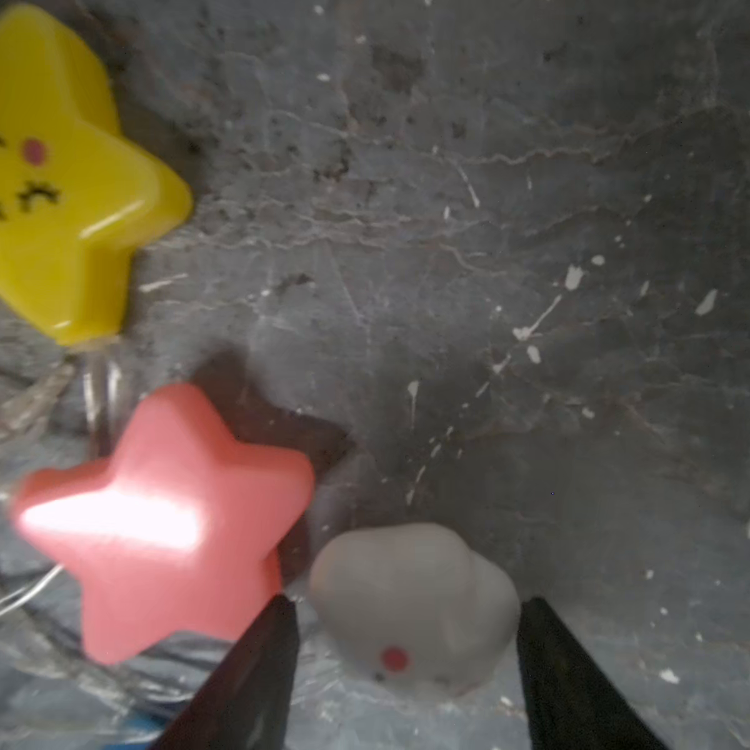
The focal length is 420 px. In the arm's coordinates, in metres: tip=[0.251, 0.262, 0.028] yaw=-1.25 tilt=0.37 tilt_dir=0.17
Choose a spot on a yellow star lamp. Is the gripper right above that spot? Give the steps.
Yellow star lamp: at (24, 204)
Where the gripper would land: (412, 570)
Gap right in the picture ≈ -0.079 m
Gap up in the picture ≈ 0.082 m
Picture right, in the arm's axes = (cos(yaw), sin(yaw)) = (cos(-1.25), sin(-1.25)) = (0.315, -0.949)
Picture up, in the arm's axes = (-sin(yaw), cos(yaw)) = (0.949, 0.315)
Move = gap right × picture right + gap up × picture up = -0.079 × (0.315, -0.949) + 0.082 × (0.949, 0.315) = (0.053, 0.101) m
Target = tip + move = (0.251, 0.262) + (0.053, 0.101) = (0.304, 0.363) m
Distance to move = √(0.053² + 0.101²) = 0.114 m
Lined up (within 0.02 m)? 0.114 ≥ 0.02, so no
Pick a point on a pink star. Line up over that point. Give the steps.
Pink star: at (166, 522)
Where the gripper would land: (412, 570)
Gap right in the picture ≈ -0.053 m
Gap up in the picture ≈ 0.022 m
Picture right, in the arm's axes = (cos(yaw), sin(yaw)) = (cos(-1.25), sin(-1.25)) = (0.315, -0.949)
Picture up, in the arm's axes = (-sin(yaw), cos(yaw)) = (0.949, 0.315)
Move = gap right × picture right + gap up × picture up = -0.053 × (0.315, -0.949) + 0.022 × (0.949, 0.315) = (0.004, 0.057) m
Target = tip + move = (0.251, 0.262) + (0.004, 0.057) = (0.255, 0.319) m
Distance to move = √(0.004² + 0.057²) = 0.057 m
Lined up before the move (within 0.02 m)? 0.057 ≥ 0.02, so no
